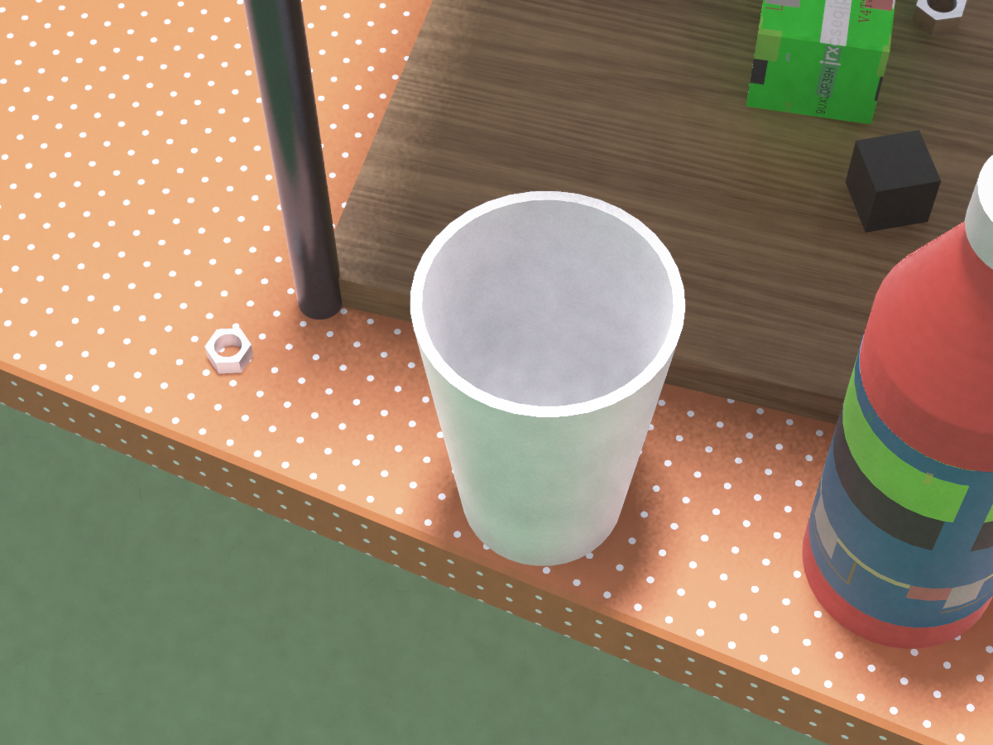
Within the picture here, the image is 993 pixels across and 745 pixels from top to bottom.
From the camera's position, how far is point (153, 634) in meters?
1.491

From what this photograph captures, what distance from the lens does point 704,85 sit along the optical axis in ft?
2.010

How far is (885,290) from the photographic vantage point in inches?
16.92

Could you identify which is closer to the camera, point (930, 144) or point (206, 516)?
point (930, 144)

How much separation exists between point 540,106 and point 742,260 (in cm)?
9.2

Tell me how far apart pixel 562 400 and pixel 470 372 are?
0.039 meters

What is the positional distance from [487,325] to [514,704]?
3.249ft

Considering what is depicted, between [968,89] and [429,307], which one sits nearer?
[429,307]

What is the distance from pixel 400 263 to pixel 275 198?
0.061 m

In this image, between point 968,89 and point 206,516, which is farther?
point 206,516

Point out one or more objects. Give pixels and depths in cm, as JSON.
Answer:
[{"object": "cup", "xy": [545, 341], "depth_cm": 52.1}]

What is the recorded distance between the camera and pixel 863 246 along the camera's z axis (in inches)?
22.65

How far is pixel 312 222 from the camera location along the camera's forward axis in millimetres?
537

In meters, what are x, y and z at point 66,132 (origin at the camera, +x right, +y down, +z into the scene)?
(-0.151, -0.085, 0.624)

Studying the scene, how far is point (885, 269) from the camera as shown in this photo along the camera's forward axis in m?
0.570

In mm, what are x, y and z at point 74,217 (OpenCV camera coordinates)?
(-144, -53, 604)

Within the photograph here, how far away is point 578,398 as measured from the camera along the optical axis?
538 millimetres

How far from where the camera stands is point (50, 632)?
1.493 metres
